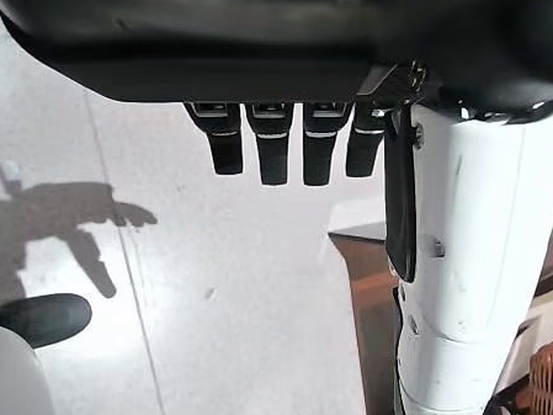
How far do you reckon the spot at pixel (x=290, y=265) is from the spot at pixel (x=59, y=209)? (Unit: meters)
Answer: I get 0.367 meters.
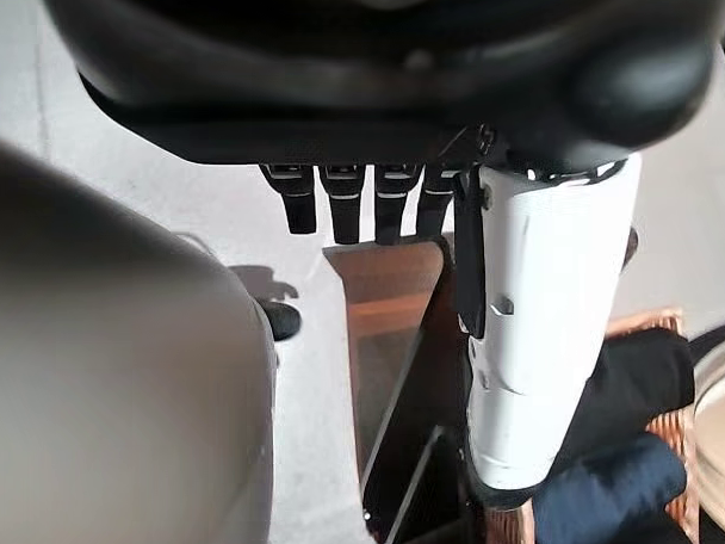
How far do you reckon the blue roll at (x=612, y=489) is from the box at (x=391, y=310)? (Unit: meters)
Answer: I get 0.412 meters.
